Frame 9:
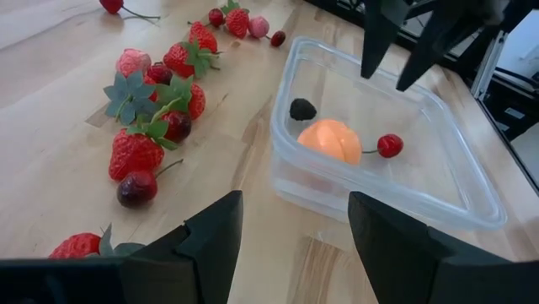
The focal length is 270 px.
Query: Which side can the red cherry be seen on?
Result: Right
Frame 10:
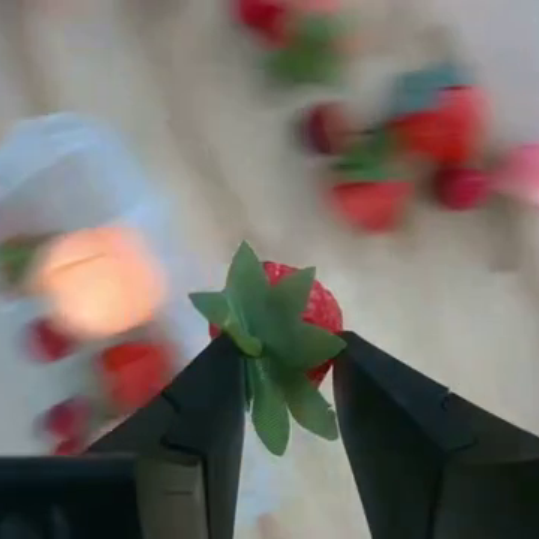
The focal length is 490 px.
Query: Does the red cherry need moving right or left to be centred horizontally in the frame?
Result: Right
